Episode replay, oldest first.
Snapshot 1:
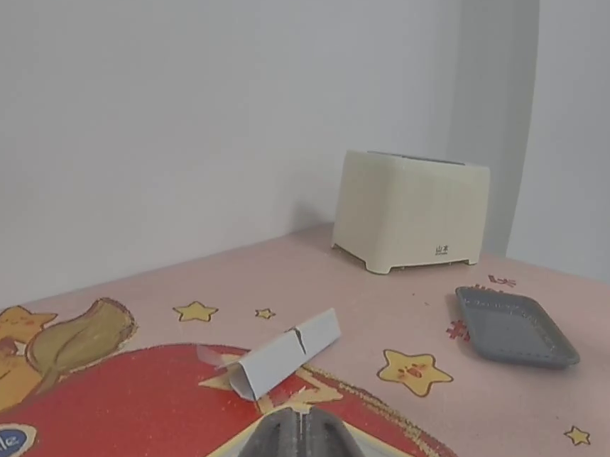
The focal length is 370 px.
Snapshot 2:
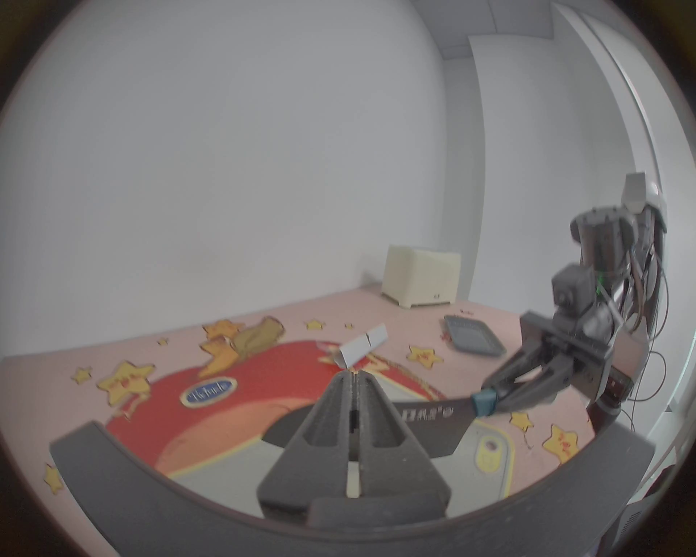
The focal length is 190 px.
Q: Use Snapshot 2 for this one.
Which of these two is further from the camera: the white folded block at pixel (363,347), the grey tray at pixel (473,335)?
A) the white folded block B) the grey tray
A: B) the grey tray
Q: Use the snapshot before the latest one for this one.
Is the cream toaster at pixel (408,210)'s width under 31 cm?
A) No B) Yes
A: B) Yes
